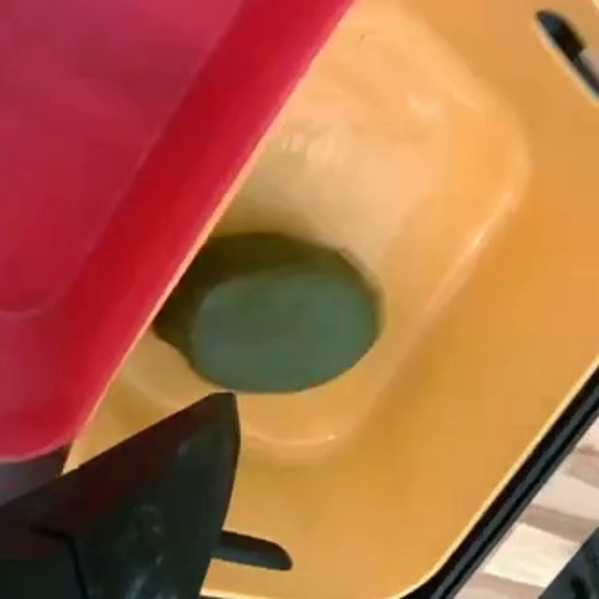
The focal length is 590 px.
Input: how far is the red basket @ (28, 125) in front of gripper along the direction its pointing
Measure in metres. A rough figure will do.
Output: 0.09 m.
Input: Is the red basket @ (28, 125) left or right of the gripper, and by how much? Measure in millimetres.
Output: 114 mm left.
